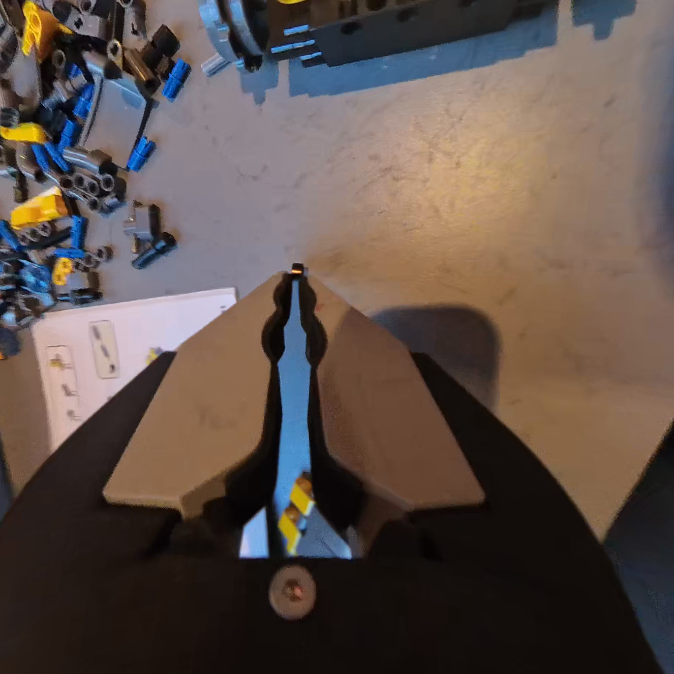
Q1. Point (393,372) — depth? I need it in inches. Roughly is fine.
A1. 4 in, roughly.

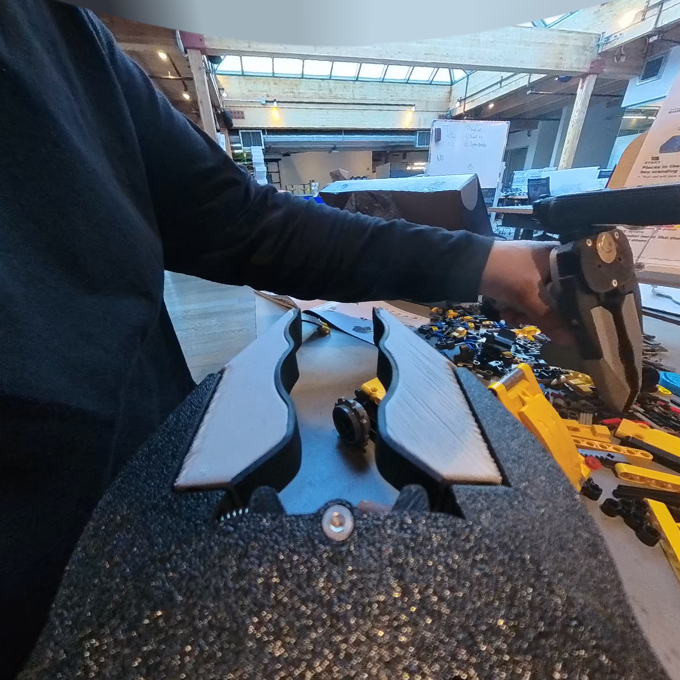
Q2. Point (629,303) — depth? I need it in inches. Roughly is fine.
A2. 10 in, roughly.

